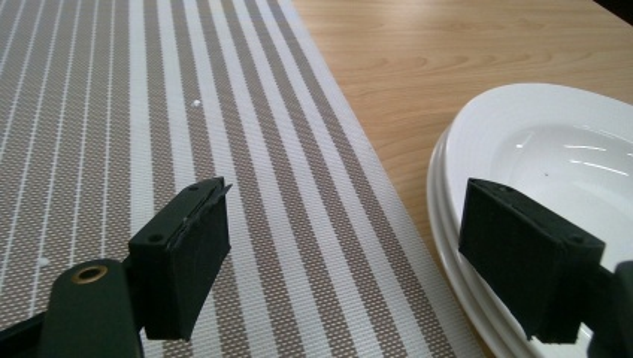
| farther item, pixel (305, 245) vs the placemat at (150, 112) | the placemat at (150, 112) |
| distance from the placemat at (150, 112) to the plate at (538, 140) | 0.25 metres |
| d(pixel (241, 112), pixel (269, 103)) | 0.02 metres |
